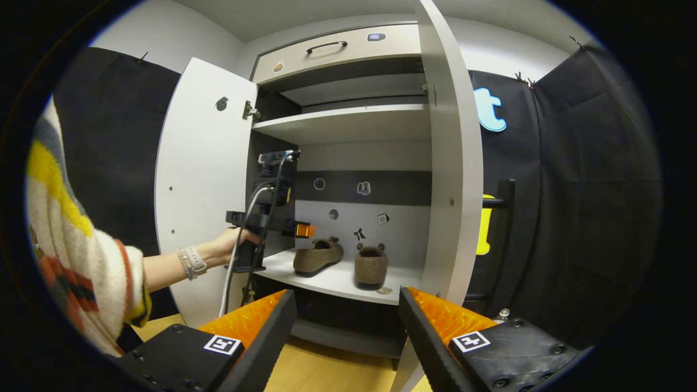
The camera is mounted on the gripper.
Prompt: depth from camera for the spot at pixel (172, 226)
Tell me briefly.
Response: It's roughly 0.321 m from the lens.

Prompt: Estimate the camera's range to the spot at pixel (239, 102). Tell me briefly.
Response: Looks like 0.469 m.

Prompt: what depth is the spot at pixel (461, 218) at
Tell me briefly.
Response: About 0.128 m from the camera.

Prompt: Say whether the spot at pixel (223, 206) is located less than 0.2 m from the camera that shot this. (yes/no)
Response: No

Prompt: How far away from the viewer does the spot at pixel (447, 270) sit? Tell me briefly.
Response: Maybe 0.149 m.

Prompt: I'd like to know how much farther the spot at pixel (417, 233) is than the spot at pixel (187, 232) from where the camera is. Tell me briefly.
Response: 0.301 m farther.

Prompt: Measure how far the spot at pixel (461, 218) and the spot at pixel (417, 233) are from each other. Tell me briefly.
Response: Just about 0.566 m.

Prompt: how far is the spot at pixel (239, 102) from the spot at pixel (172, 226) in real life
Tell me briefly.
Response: The distance is about 0.388 m.

